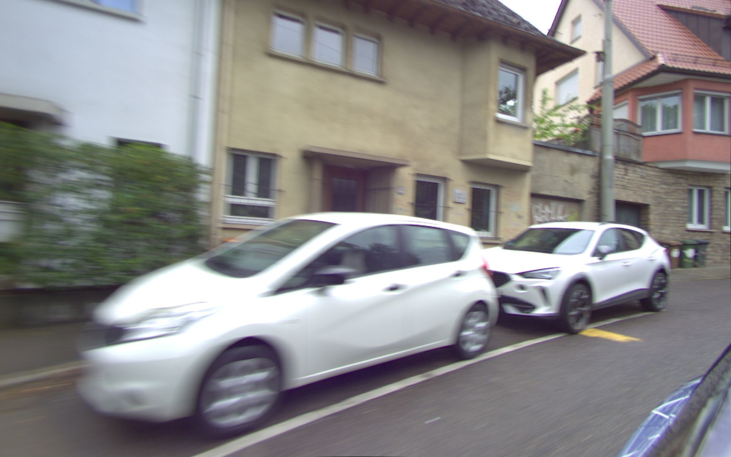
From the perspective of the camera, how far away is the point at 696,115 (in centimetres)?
1267

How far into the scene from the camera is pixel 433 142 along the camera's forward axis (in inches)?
353

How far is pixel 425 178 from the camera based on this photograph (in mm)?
9104

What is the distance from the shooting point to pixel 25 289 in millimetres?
4626

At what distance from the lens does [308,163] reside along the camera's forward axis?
7760mm

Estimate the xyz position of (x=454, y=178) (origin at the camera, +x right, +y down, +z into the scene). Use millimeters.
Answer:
(2263, -1074, 9139)

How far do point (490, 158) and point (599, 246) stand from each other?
405 centimetres

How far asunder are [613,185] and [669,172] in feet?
11.5

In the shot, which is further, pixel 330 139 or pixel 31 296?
pixel 330 139

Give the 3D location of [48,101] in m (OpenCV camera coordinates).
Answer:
(-4.51, -1.71, 5.46)

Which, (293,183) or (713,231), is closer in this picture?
(293,183)

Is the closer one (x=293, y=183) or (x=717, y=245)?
(x=293, y=183)

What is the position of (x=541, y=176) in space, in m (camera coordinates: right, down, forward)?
(5.29, -1.33, 11.05)

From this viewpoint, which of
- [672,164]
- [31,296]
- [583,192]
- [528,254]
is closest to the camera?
[31,296]

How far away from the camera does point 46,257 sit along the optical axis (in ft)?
14.1

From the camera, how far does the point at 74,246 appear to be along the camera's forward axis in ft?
14.5

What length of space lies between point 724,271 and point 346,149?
1229 cm

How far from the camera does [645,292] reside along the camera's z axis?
617 cm

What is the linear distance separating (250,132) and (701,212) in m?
15.8

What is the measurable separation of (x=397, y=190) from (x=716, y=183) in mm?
13175

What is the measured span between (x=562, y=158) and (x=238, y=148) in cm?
939

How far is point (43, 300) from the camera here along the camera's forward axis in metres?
4.38

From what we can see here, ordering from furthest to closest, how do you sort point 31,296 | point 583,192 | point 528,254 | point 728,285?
point 583,192
point 728,285
point 528,254
point 31,296
